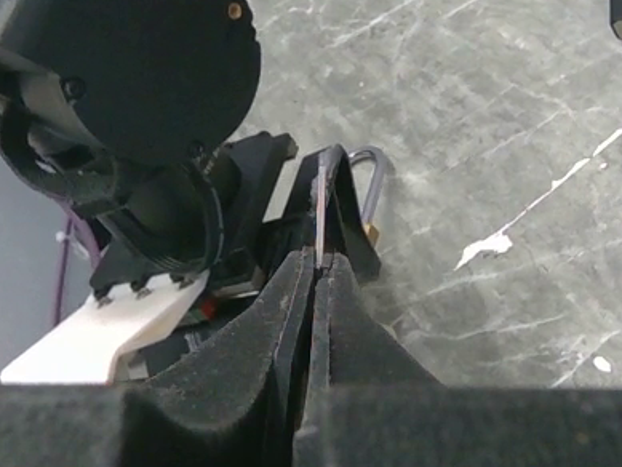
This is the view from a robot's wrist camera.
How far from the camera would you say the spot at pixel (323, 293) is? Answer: Approx. 115mm.
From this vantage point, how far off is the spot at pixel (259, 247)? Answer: Approx. 273mm.
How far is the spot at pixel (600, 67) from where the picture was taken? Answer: Approx. 353mm.
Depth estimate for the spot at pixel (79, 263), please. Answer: Approx. 580mm.
